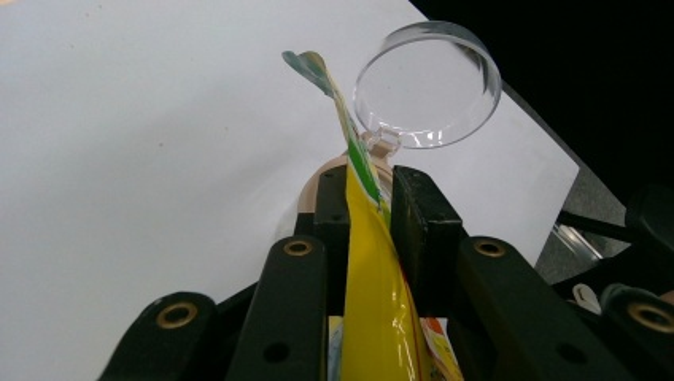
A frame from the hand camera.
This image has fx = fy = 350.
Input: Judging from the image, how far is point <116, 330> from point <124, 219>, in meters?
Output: 0.076 m
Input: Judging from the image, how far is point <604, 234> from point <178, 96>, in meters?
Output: 1.451 m
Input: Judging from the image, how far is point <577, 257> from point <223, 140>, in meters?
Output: 1.531 m
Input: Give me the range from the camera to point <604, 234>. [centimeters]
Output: 121.5 cm
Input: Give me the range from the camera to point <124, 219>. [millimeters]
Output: 249 mm
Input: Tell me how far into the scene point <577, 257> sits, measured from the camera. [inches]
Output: 53.4 in
